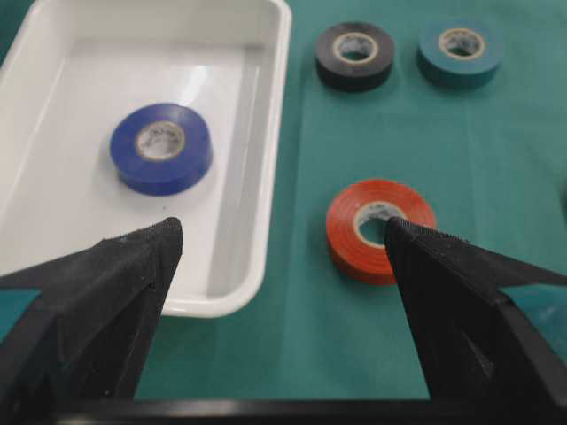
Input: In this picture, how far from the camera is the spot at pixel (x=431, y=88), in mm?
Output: 471 mm
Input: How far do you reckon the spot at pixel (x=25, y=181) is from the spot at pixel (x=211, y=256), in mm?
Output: 161 mm
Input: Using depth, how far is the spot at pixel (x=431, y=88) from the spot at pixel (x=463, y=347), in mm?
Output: 379 mm
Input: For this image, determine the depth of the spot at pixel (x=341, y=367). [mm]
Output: 349 mm
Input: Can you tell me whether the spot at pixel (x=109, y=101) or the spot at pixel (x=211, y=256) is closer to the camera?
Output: the spot at pixel (x=211, y=256)
